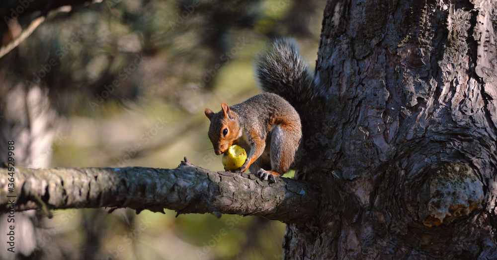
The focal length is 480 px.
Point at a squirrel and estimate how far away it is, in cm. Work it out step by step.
Location: (274, 115)
Edges: (252, 172), (297, 47)
Apparent span = sqrt((297 - 252)^2 + (172 - 47)^2) = 133 px
Actual span: about 29.2 cm
Depth = focal length * actual span / apparent span = 480 * 29.2 / 133 = 105.4 cm
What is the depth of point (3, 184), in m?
0.60
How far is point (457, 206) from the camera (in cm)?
74.1
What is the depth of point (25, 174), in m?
0.62
